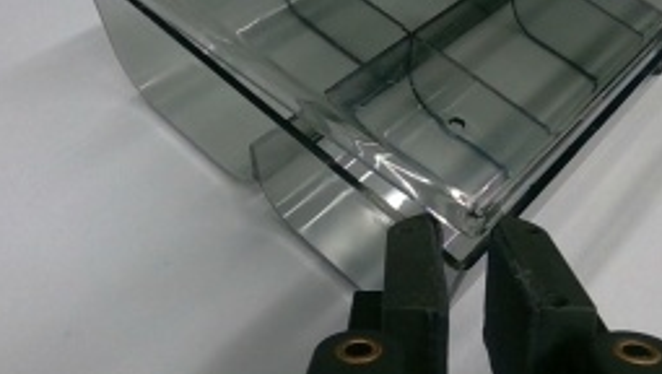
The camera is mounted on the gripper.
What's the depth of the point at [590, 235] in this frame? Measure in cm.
16.0 cm
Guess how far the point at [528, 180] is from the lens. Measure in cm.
9.5 cm
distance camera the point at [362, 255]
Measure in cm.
14.5 cm
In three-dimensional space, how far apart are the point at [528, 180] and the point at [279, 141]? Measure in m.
0.057 m
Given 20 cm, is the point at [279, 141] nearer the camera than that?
yes
